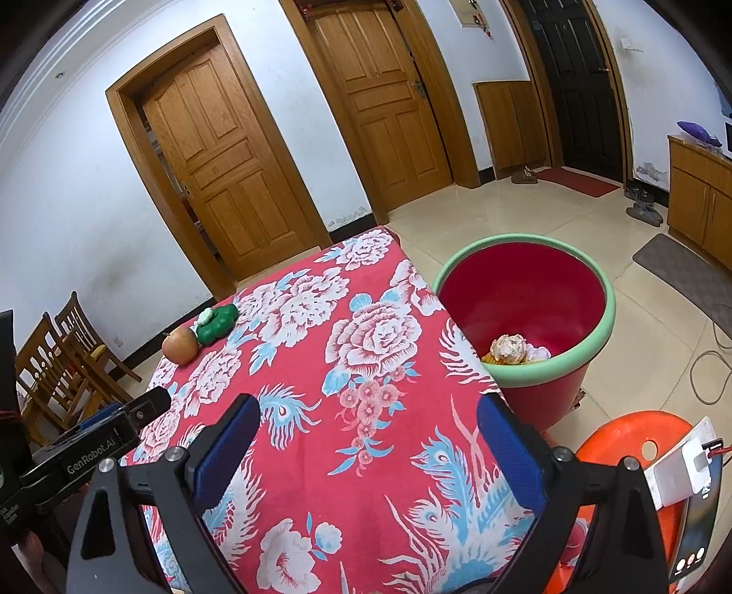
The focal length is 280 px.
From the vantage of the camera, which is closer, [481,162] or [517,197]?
[517,197]

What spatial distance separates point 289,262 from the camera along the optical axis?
6.879 ft

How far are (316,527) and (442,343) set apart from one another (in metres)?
0.203

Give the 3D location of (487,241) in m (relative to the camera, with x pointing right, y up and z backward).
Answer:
(0.180, 0.114, -0.383)

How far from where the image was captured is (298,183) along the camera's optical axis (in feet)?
5.530

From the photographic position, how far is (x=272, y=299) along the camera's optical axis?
48.4cm

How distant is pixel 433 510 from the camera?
15.5 centimetres

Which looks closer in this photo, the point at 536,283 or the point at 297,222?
the point at 536,283

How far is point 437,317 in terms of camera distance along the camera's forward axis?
11.79 inches

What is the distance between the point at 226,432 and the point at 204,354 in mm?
417

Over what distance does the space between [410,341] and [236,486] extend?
0.762 feet

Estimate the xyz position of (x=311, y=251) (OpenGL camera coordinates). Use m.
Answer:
(-0.429, 0.509, -2.099)

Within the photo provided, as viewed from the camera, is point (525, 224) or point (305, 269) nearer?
point (305, 269)

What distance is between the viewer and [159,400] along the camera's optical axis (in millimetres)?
149

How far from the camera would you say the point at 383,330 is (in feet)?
1.039

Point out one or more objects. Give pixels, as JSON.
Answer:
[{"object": "wooden cabinet", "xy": [700, 201]}, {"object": "orange stool", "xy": [641, 434]}]

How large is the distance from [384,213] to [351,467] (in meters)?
2.018

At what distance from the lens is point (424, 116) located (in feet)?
6.112
